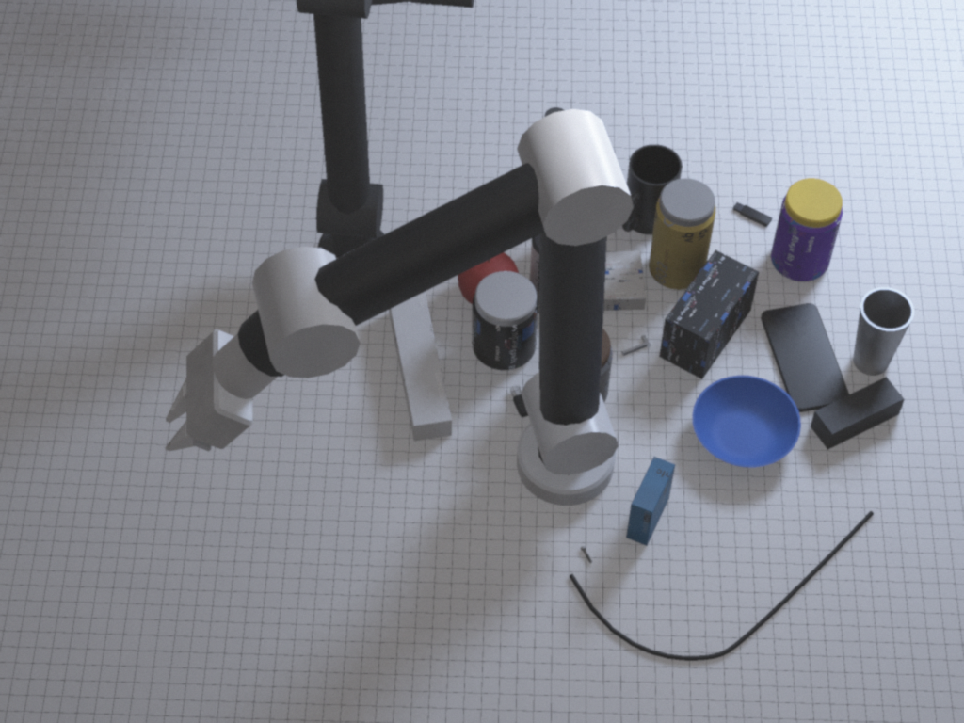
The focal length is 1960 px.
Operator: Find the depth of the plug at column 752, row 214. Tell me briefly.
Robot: Depth: 8.7 feet.
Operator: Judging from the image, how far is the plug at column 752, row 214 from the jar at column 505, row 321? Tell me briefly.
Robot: Roughly 1.4 feet in a straight line.
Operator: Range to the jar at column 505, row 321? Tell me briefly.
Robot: About 7.9 feet.
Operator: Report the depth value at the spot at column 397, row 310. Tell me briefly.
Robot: Its depth is about 8.2 feet.
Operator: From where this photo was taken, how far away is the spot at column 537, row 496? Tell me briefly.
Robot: Depth: 7.9 feet.
